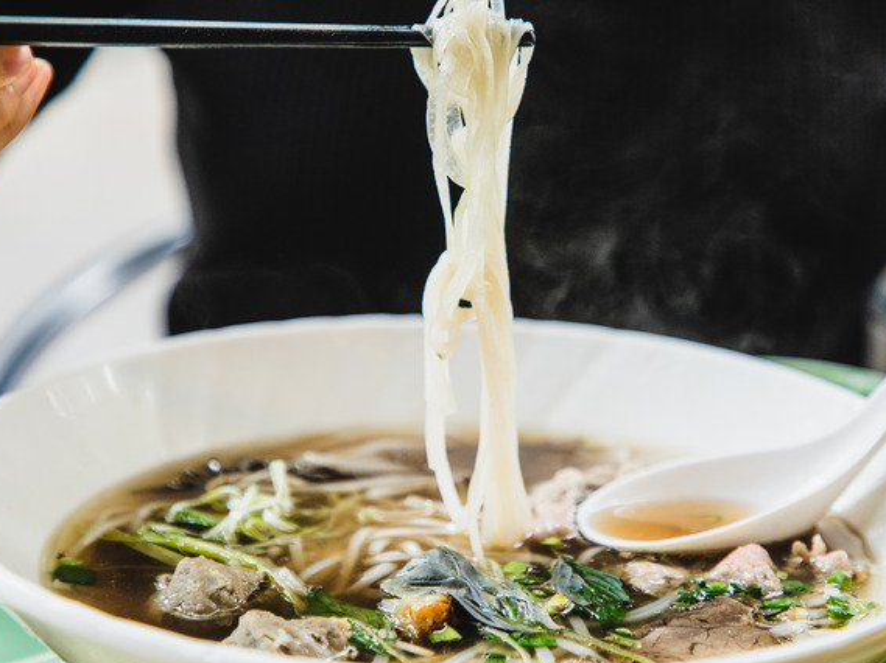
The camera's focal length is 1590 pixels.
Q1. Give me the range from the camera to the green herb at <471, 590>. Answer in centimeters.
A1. Somewhere near 36.3 centimeters.

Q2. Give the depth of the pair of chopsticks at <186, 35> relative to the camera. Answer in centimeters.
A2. About 35.0 centimeters from the camera.

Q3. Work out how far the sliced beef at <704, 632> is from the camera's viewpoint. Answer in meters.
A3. It's roughly 0.352 meters from the lens.

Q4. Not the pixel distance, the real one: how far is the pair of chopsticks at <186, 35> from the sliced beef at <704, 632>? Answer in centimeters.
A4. It's about 17.5 centimeters.

